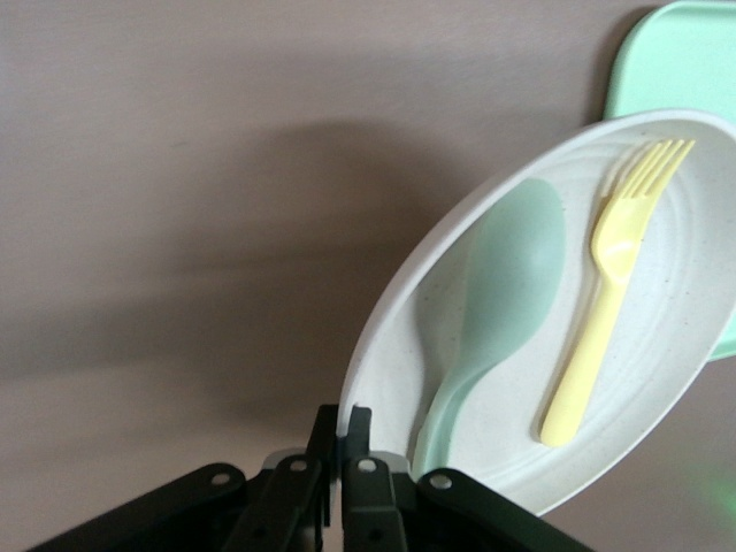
[request] What's the z-distance of the plate seen at (x=679, y=300) from the camera?
[reply] 201mm
[request] The spot at pixel (x=87, y=388) from the fork seen at (x=597, y=312), distance?
[reply] 251mm
[request] Is distance camera to the fork seen at (x=597, y=312) smaller than 300mm?
[reply] Yes
[request] which one closer to camera, the spot at pixel (x=488, y=300) or the spot at pixel (x=87, y=388)?
[reply] The spot at pixel (x=488, y=300)
[request] need distance the spot at pixel (x=564, y=278) to the plate seen at (x=679, y=300)
[reply] 70mm
[request] Looking at this photo, what's the depth of the spot at pixel (x=706, y=220)?
[reply] 178mm
